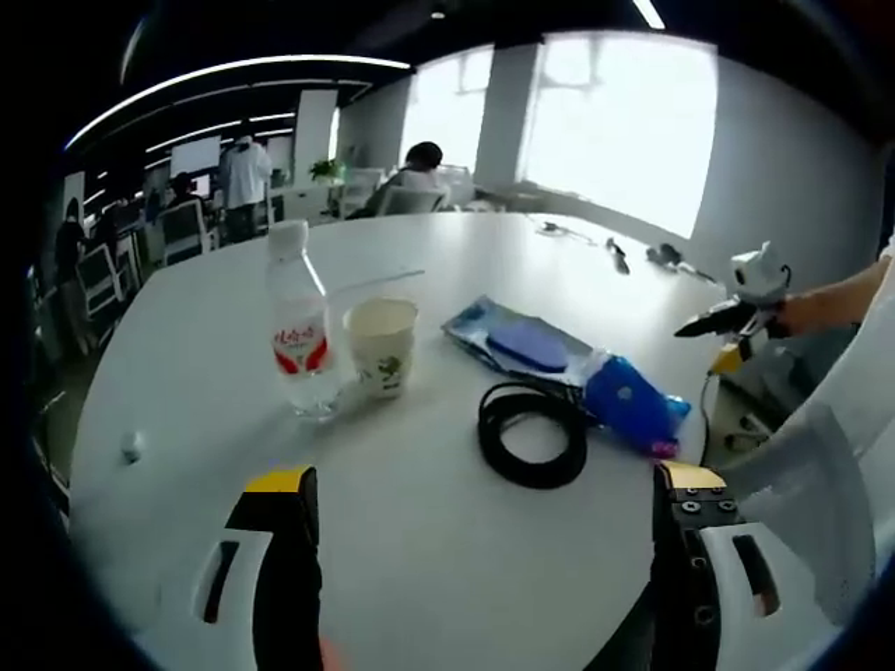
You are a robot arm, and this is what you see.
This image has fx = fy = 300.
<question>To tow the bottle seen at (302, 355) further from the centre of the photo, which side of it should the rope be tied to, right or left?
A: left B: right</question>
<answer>A</answer>
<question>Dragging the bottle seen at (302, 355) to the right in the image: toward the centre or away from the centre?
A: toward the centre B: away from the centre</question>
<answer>A</answer>
